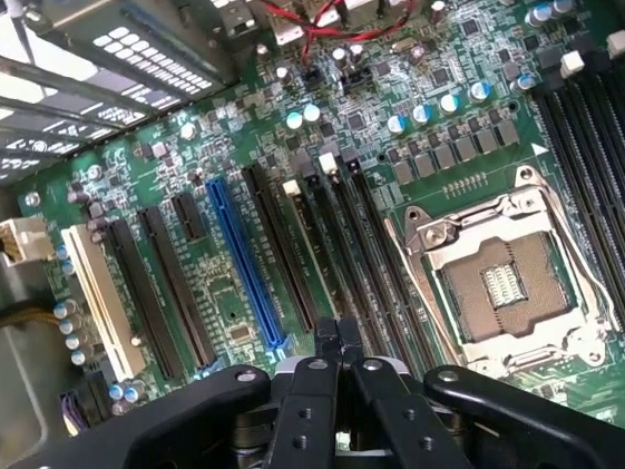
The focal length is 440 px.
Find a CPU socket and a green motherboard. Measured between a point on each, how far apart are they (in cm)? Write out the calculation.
CPU socket: pixel (516, 285), depth ≈ 21.3 cm
Green motherboard: pixel (221, 162), depth ≈ 23.2 cm
Offset in the image plane ≈ 16.0 cm
Depth offset = 23.2 − 21.3 = 1.9 cm
Total distance = √(offset in the image plane² + depth offset²) = √(16.0² + 1.9²) = 16.1 cm
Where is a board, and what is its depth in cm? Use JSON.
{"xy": [238, 124], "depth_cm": 22.9}
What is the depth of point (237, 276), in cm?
23.3
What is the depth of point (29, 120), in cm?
17.9
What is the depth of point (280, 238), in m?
0.218
